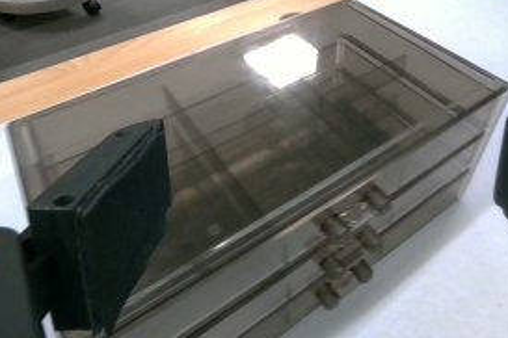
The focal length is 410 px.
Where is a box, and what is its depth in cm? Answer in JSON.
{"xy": [265, 162], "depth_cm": 18.7}
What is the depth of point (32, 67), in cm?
136.8
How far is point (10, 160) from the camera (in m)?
0.313
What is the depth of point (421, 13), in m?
0.478
